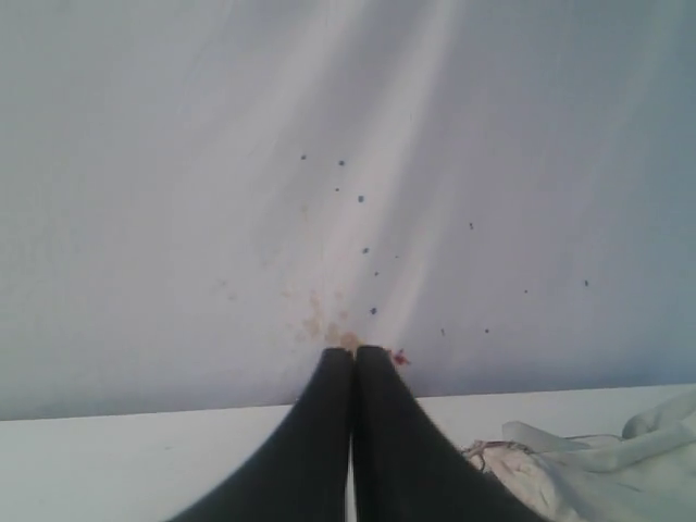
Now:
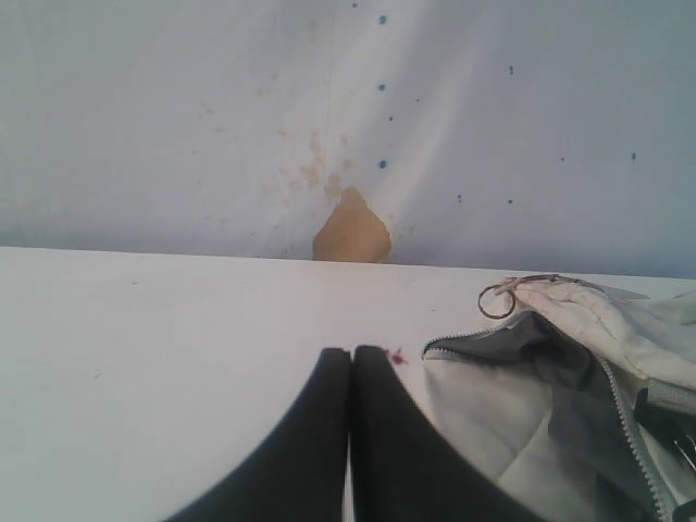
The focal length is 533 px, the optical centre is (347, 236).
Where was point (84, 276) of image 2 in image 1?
[123, 443]
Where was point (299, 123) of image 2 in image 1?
[299, 285]
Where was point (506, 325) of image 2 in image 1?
hidden
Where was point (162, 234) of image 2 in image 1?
[187, 388]
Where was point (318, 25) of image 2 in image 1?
[307, 210]
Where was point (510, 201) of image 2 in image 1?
[487, 331]
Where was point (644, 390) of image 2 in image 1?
out of view
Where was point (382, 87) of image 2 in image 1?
[366, 250]
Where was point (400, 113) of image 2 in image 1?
[383, 269]
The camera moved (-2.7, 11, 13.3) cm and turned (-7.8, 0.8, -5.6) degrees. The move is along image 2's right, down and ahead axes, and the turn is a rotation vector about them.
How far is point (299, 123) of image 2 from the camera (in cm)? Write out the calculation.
Same point in image 1: (299, 285)
Lens distortion: small
With the camera's turn undone = (299, 285) rotated by (7.8, -0.8, 5.6) degrees = (291, 207)
Disparity in y = 207 - 123 = 84 px
Pixels from centre = 207 - 236 = -29 px
Depth = (focal length × move down - pixels from centre × move ahead) / disparity = (533 × 11 - (-29) × 13.3) / 84 = (5863 - (-385.7)) / 84 = 6248.7 / 84 = 74.4 cm
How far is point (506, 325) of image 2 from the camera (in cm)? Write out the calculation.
Same point in image 1: hidden, so can't triangulate
Depth by eye ≈ 45.2 cm
